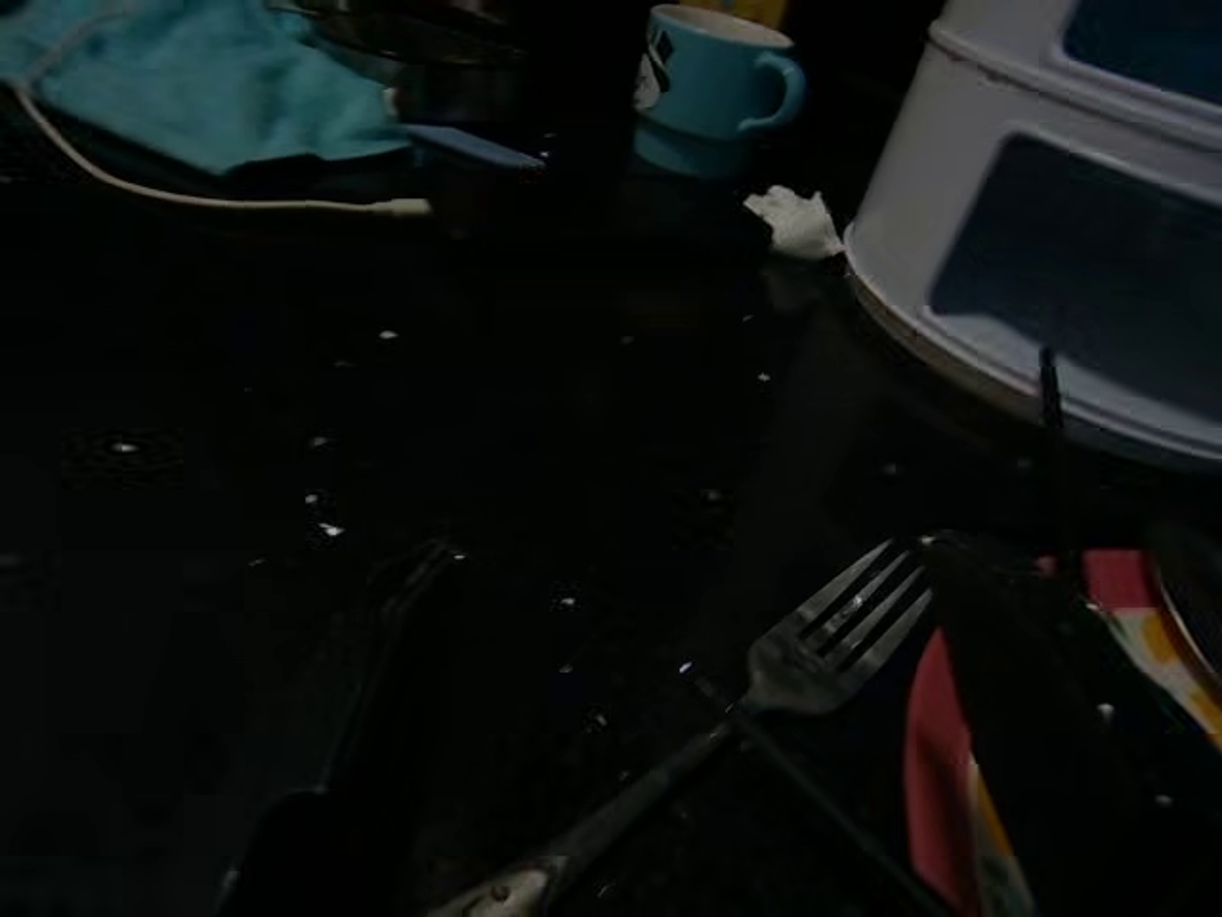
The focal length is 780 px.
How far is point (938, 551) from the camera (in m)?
0.10
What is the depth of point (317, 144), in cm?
37.1
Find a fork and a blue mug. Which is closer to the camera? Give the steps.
Fork: pixel (816, 658), depth ≈ 20.2 cm
Blue mug: pixel (718, 81), depth ≈ 43.6 cm
Compare the depths: 20.2 < 43.6
Closer: fork
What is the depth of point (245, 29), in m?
0.41
